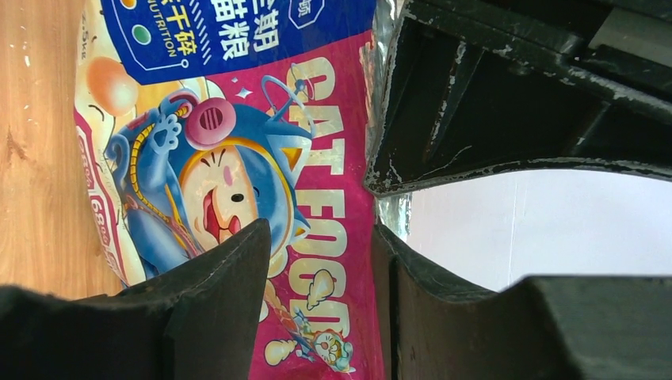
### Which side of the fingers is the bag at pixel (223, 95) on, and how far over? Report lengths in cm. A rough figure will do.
left 6

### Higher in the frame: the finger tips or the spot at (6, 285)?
the finger tips

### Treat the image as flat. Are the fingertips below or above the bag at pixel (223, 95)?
below

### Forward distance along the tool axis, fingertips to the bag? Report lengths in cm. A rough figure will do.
9

